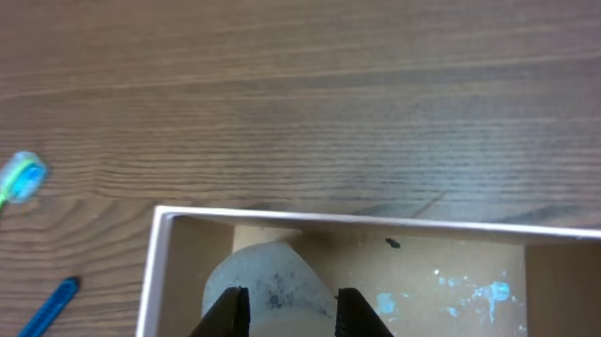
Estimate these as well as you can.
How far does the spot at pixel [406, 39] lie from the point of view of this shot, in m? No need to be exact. 0.28 metres.
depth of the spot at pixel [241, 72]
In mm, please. 303 millimetres.
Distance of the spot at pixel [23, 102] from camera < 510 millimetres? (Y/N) Y.
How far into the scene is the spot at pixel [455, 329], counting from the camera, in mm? 240 millimetres.
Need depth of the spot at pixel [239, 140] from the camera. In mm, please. 290 millimetres.
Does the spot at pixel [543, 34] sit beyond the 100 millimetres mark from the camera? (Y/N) Y.
